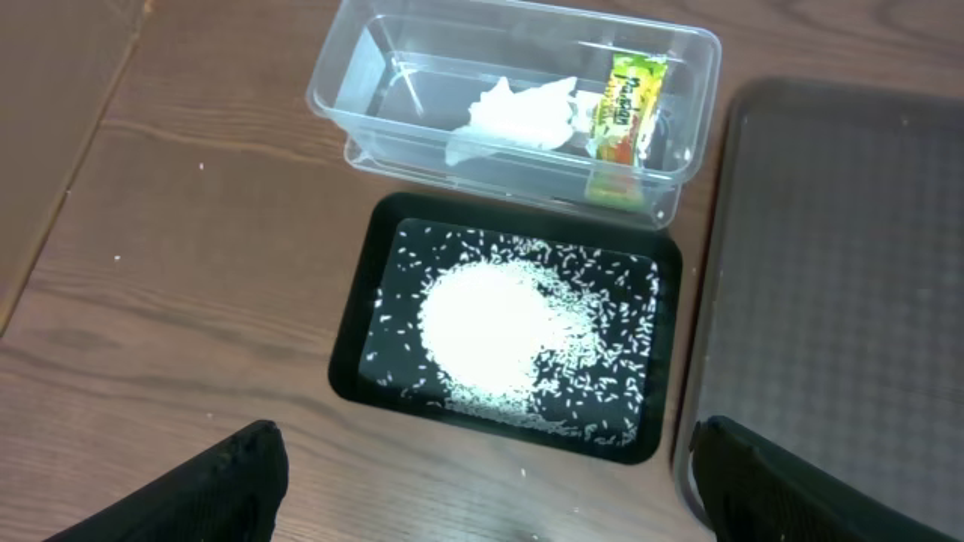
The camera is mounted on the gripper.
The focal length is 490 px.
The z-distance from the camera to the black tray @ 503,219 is 447 millimetres.
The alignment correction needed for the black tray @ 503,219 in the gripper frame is 16 millimetres right and 81 millimetres down.
